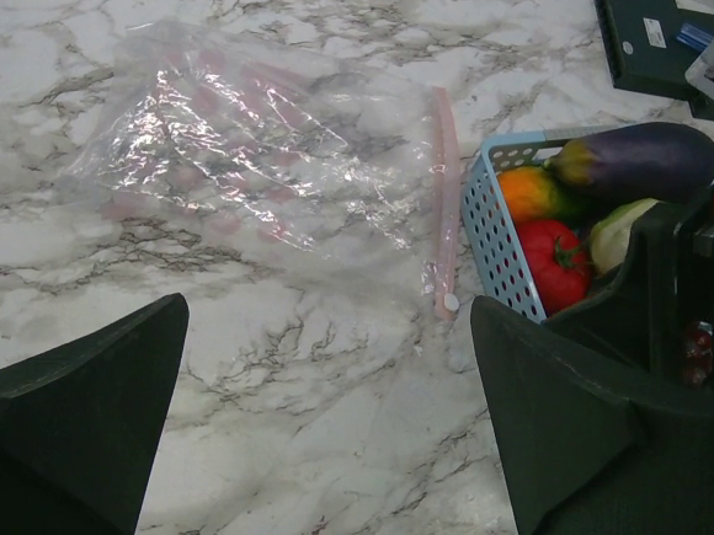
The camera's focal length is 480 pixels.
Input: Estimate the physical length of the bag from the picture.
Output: 0.348 m
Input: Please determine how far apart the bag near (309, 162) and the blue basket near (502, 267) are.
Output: 0.202 m
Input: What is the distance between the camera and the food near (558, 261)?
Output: 0.384 m
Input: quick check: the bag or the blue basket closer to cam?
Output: the blue basket
